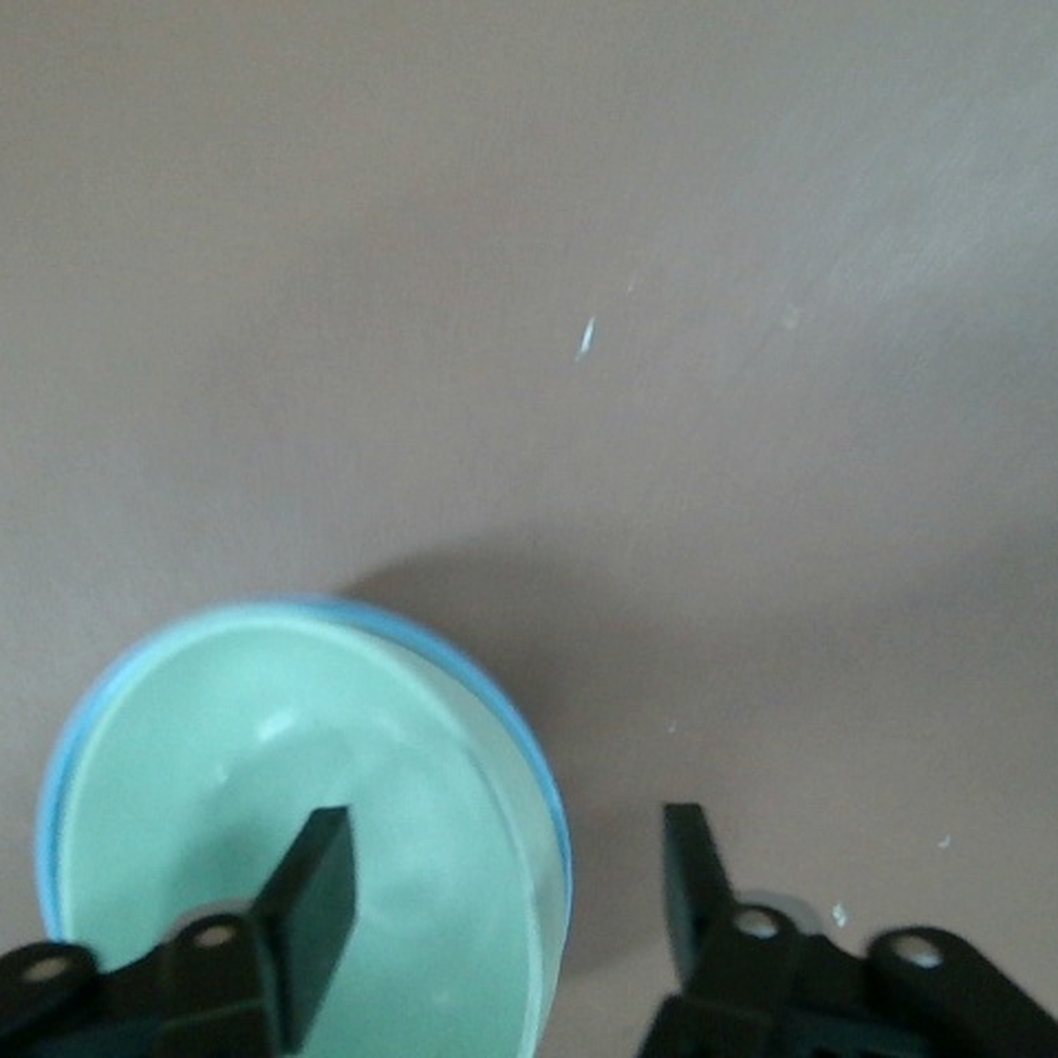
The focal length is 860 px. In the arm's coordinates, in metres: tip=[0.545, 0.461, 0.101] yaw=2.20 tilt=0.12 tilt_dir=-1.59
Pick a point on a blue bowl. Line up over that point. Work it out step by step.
Blue bowl: pixel (514, 717)
Where the gripper would land: (524, 798)
Gap right in the image ≈ -0.008 m
Gap up in the image ≈ 0.009 m
Image right, in the arm's axes = (cos(yaw), sin(yaw)) = (cos(2.20), sin(2.20)) = (-0.589, 0.808)
Image up, in the arm's axes = (-sin(yaw), cos(yaw)) = (-0.808, -0.589)
Move = gap right · image right + gap up · image up = -0.008 · (-0.589, 0.808) + 0.009 · (-0.808, -0.589) = (-0.003, -0.012) m
New position = tip + move = (0.545, 0.461) + (-0.003, -0.012) = (0.542, 0.449) m
Length of the move = √((-0.003)² + (-0.012)²) = 0.012 m
Lined up before moving (within 0.02 m)? 0.012 < 0.02, so yes
